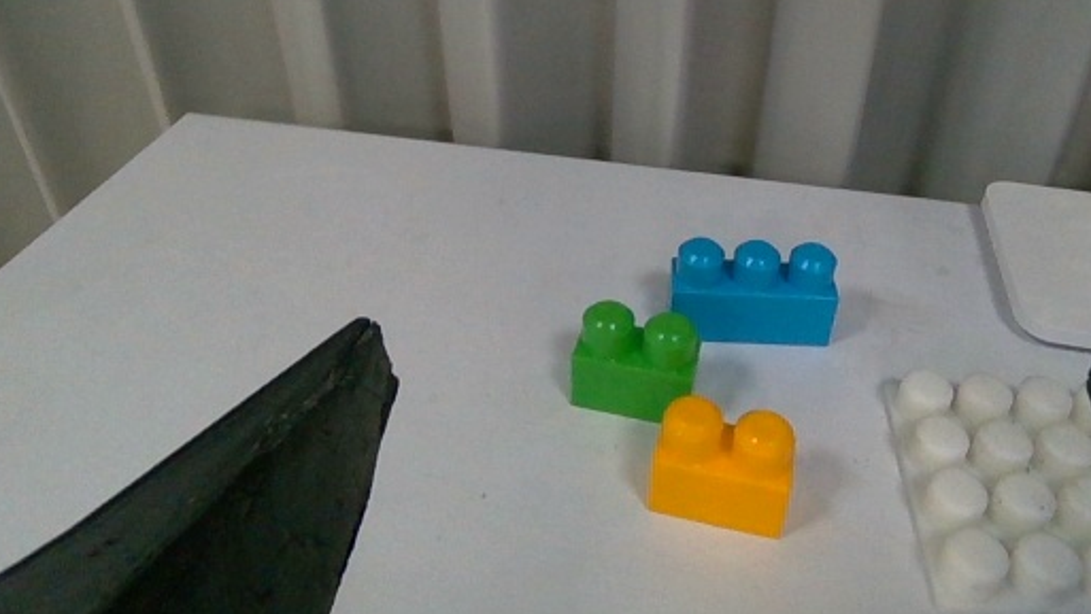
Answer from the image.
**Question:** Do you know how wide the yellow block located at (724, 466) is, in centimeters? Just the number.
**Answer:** 6.2

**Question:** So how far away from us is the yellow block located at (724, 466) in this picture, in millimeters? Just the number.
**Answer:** 387

